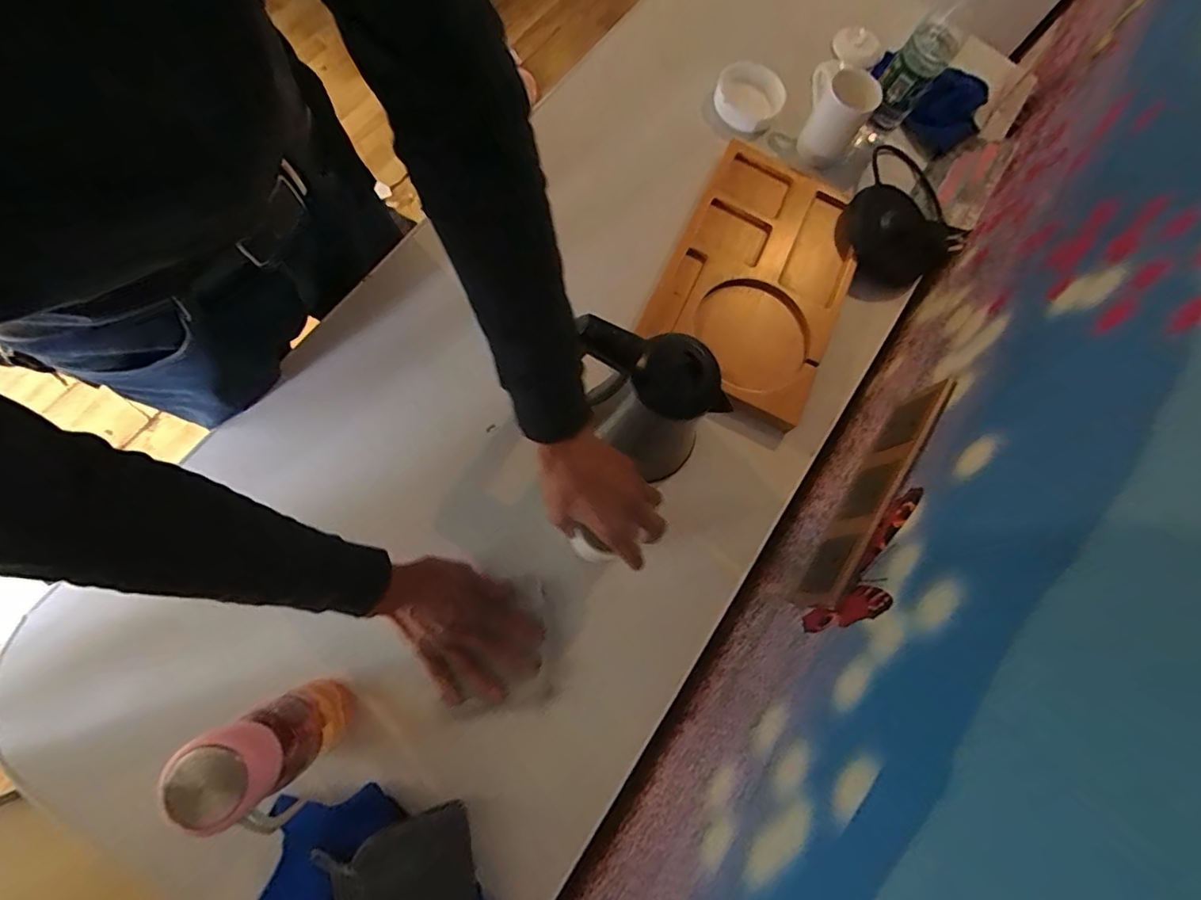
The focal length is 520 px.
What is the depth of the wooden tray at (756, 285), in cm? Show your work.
Edge pixels: (837, 192), (732, 399)
Actual size ≈ 31.2 cm
Size in pixels = sqrt((837 - 732)^2 + (399 - 192)^2) = 232 px
Depth = focal length * actual size / size in pixels = 520 * 31.2 / 232 = 69.9 cm
